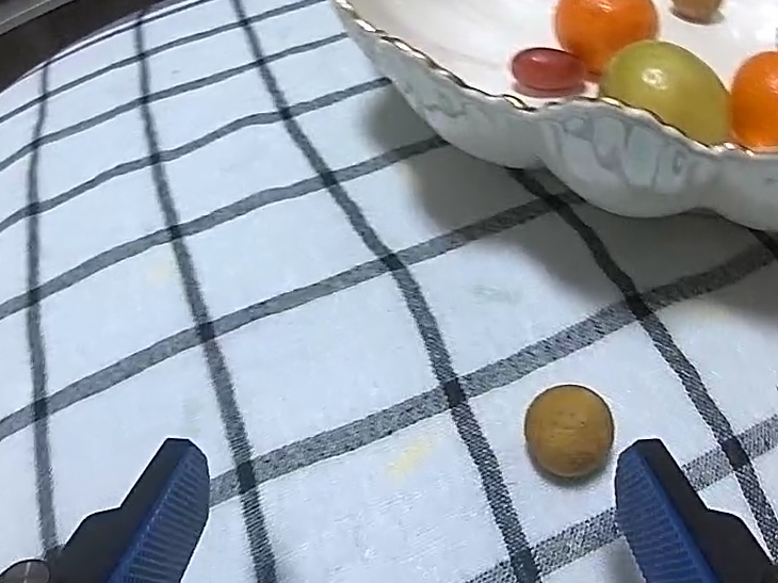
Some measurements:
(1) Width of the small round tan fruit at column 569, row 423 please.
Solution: 0.9 in.
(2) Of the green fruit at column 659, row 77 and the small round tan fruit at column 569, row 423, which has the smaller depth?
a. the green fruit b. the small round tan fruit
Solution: b. the small round tan fruit
